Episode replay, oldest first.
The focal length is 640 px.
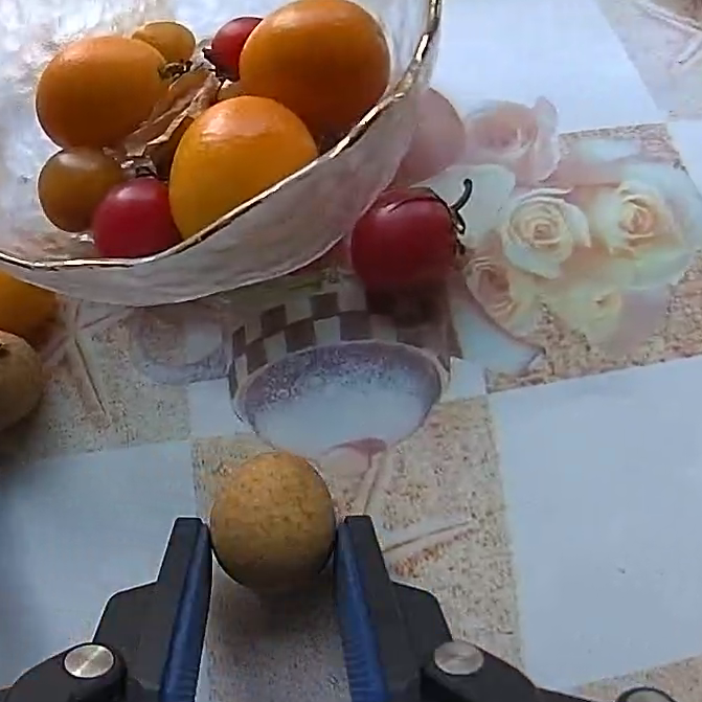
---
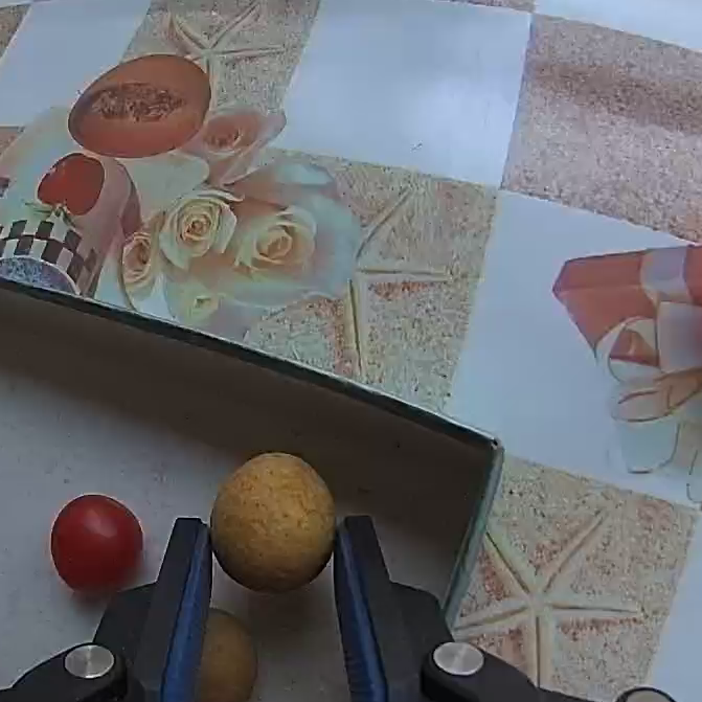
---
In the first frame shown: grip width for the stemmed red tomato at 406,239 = 2.4 centimetres
